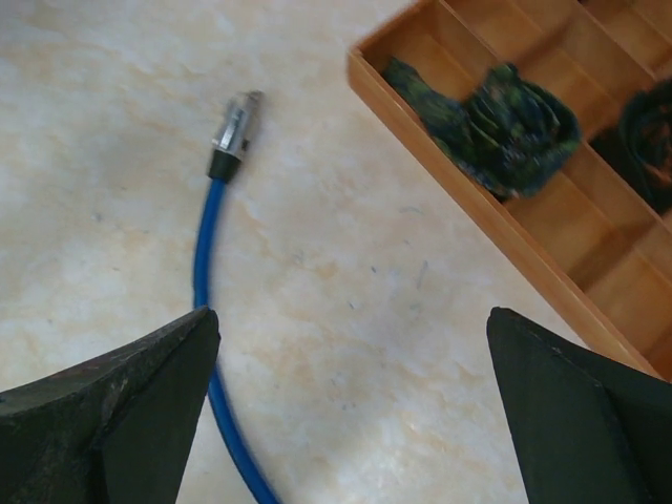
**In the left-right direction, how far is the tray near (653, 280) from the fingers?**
Right 0.238 meters

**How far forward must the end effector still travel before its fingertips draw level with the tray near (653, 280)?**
0.140 meters

